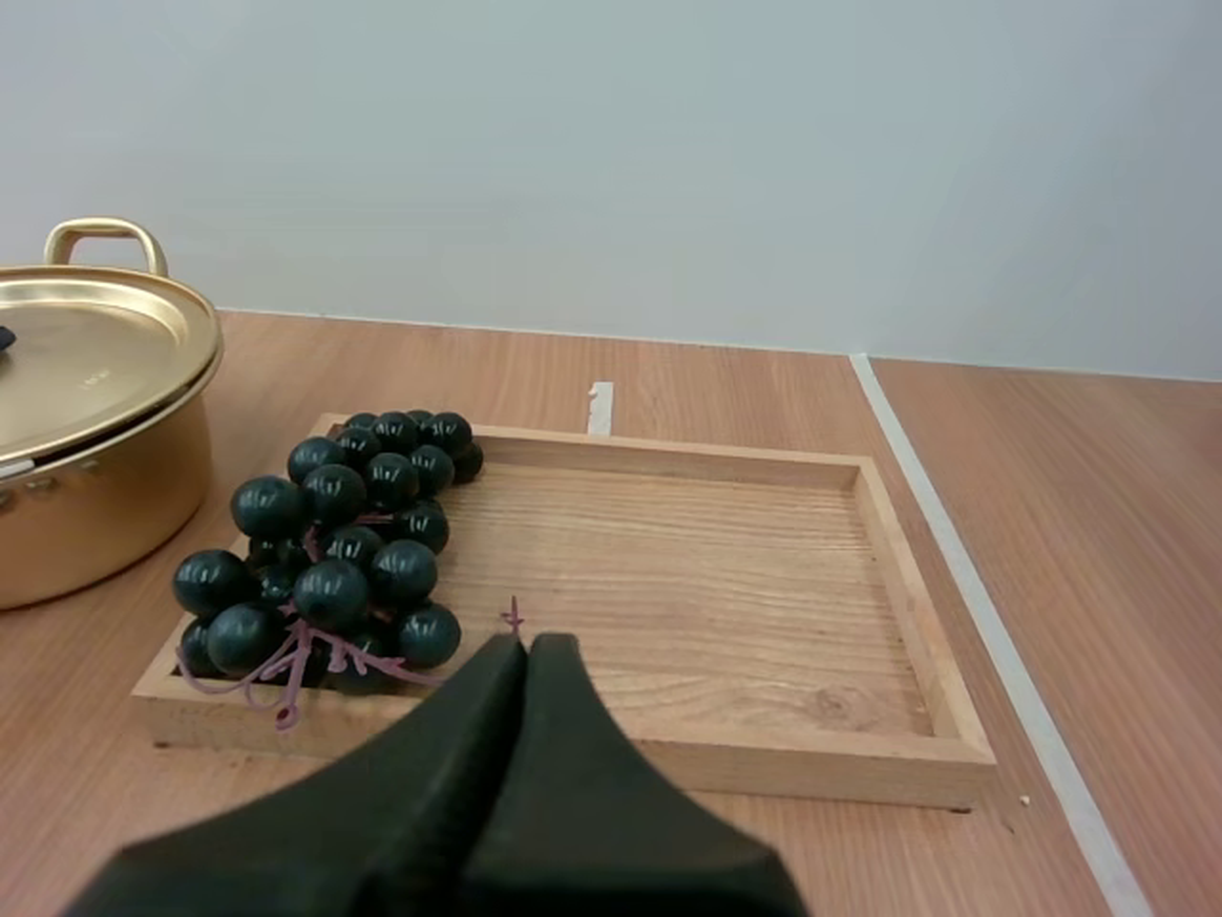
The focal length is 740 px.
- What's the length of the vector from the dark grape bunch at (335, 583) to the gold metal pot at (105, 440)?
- 104mm.
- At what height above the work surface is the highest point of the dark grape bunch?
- 66mm.
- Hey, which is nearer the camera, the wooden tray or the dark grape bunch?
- The dark grape bunch.
